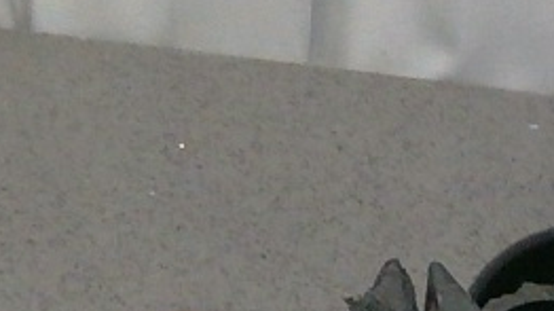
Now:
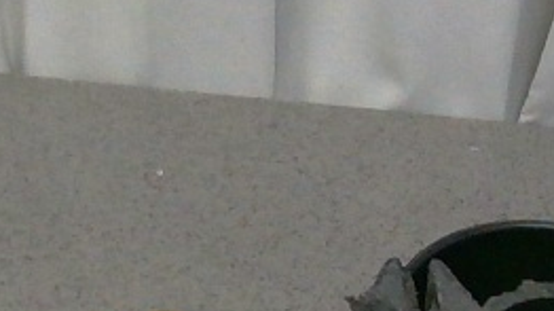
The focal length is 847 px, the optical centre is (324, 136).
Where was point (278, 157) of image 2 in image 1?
[314, 131]
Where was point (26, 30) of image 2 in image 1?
out of view
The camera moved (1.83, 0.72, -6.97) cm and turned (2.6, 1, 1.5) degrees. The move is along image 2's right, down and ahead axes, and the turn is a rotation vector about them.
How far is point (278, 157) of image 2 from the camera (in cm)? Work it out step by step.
In image 1: (314, 131)
Lens distortion: small
Corrected for the turn = (314, 131) rotated by (-2.6, -1, -1.5) degrees = (300, 170)
Disparity in x = 300 - 278 = 22 px
Pixels from centre = 300 - 324 = -24 px
Depth = (focal length * move right - pixels from centre * move ahead) / disparity = (847 * 1.83 - (-24) * (-6.97)) / 22 = (1550.01 - 167.28) / 22 = 1382.73 / 22 = 62.9 cm
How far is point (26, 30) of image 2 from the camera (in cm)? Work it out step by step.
In image 1: out of view, so can't triangulate
Estimated depth ≈ 67.5 cm
